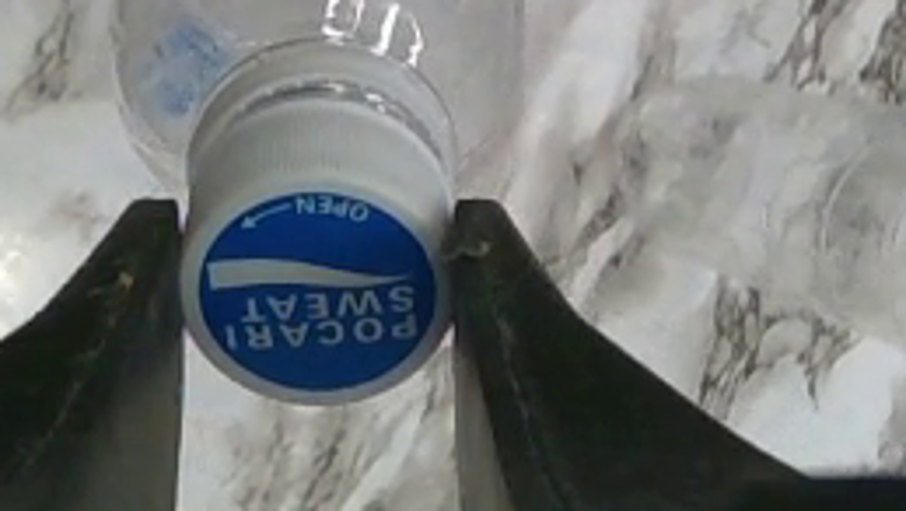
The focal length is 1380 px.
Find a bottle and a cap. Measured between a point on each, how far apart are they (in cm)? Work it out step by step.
Bottle: at (320, 1), depth ≈ 17.9 cm
Cap: at (320, 194), depth ≈ 13.3 cm
Gap in the image plane ≈ 2.0 cm
Depth gap = 17.9 − 13.3 = 4.6 cm
Total distance = √(gap in the image plane² + depth gap²) = √(2.0² + 4.6²) = 5.0 cm
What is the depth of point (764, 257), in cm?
40.6
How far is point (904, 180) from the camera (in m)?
0.348
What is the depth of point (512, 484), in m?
0.076
